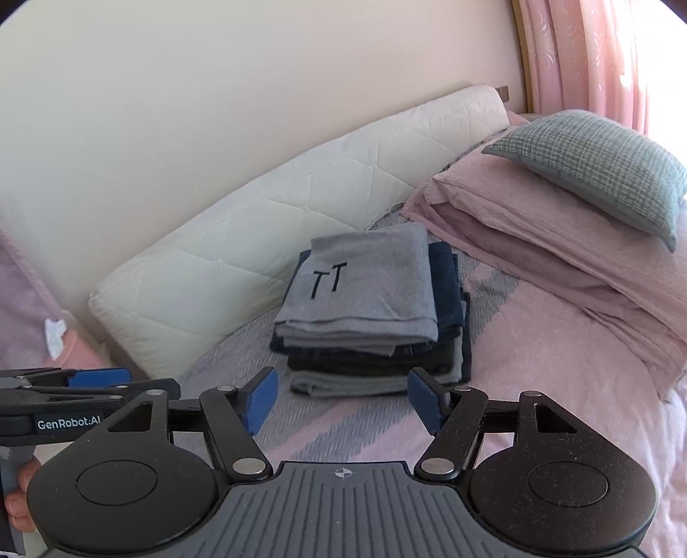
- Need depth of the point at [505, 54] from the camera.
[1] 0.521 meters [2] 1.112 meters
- 2
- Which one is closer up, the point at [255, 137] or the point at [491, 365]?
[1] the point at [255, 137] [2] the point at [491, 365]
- 2
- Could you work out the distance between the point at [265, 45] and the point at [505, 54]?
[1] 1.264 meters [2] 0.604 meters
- 1
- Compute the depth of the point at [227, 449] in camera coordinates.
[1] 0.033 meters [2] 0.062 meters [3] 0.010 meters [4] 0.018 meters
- 2
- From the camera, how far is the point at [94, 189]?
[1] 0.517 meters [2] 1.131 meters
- 1
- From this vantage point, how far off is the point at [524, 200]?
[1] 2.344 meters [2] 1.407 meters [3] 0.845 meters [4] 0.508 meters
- 4
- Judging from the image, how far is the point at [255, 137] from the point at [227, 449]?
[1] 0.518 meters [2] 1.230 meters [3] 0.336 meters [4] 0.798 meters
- 4
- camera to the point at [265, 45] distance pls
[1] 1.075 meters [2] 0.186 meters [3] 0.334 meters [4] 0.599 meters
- 4
